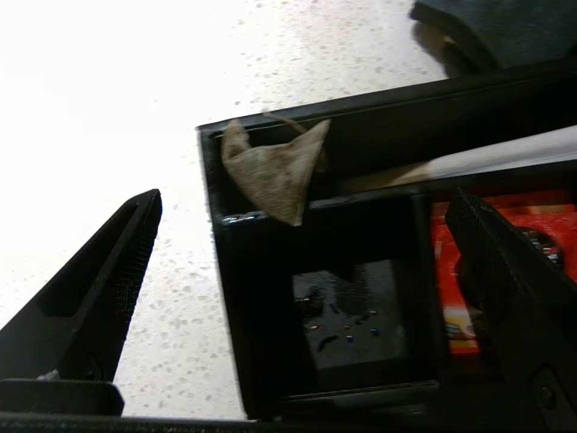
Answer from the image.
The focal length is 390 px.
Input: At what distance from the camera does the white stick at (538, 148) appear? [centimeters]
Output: 15.1 centimeters.
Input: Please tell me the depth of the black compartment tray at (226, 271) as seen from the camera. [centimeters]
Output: 15.3 centimeters.
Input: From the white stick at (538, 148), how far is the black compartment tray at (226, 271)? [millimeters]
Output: 129 millimeters.
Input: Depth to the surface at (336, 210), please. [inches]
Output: 6.0 inches.
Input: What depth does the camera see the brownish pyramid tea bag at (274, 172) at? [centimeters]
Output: 13.9 centimeters.
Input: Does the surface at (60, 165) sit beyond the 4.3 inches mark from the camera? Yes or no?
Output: Yes.
